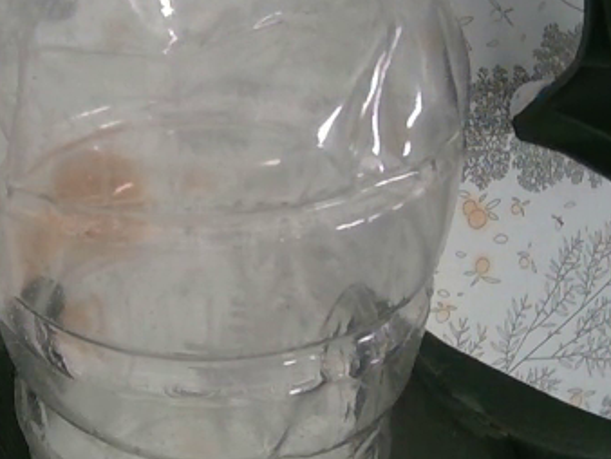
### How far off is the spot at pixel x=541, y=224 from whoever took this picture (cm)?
39.6 centimeters

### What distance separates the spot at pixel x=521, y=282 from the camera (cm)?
39.2 centimeters

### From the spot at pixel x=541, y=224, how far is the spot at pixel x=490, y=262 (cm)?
3.8 centimeters

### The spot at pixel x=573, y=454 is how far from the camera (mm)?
65 millimeters

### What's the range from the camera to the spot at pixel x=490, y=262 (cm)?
38.3 centimeters

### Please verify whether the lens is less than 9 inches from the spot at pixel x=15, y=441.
Yes

